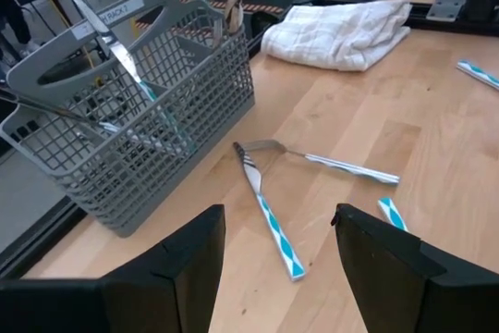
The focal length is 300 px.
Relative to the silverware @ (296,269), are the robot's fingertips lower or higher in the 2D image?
Higher
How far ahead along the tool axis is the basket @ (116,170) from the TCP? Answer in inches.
8.3 inches
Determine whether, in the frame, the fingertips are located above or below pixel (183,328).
Above
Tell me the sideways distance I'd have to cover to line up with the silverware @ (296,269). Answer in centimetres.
Right 3.5 centimetres
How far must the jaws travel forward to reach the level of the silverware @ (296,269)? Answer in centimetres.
15.9 centimetres
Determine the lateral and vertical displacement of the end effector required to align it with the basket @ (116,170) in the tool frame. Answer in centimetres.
Left 15.9 centimetres, down 5.7 centimetres
